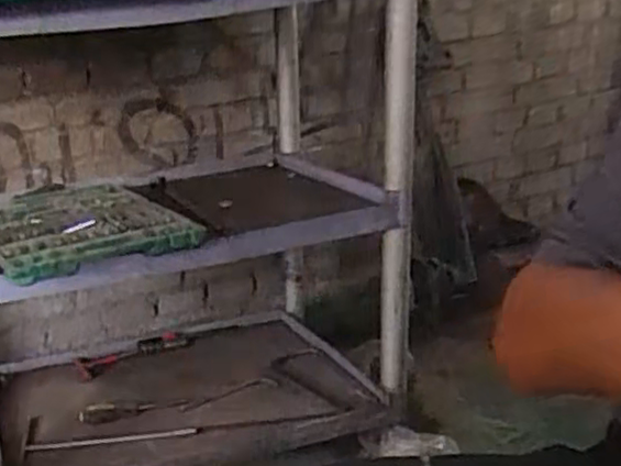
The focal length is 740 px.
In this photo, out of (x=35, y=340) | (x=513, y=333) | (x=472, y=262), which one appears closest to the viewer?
(x=513, y=333)

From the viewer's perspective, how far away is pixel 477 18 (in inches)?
81.96

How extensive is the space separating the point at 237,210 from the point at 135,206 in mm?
248

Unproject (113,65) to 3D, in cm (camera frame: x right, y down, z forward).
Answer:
(-36.7, -31.1, 133.8)

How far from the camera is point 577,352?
501mm

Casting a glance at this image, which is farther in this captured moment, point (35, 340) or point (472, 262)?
point (472, 262)

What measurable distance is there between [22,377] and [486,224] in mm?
1094

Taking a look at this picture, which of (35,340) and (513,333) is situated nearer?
(513,333)

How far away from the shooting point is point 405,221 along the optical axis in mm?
1145

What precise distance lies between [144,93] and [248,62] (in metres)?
0.218

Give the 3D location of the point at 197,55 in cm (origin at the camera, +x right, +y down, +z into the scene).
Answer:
(-22.1, -33.7, 140.8)

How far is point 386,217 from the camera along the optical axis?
113.0 cm

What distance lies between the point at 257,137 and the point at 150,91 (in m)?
0.260

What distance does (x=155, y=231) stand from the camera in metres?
0.944

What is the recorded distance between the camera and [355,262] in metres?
1.781

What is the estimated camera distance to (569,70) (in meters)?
2.241

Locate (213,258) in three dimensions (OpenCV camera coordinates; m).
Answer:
(-0.134, 0.035, 0.991)

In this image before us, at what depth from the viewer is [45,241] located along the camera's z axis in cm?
91.3

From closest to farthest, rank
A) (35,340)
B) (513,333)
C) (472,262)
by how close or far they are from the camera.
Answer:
(513,333), (35,340), (472,262)

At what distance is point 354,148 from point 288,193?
0.530 meters

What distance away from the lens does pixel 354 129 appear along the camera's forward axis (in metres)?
1.745

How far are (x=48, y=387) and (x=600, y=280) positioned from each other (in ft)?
3.244

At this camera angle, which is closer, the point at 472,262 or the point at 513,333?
the point at 513,333
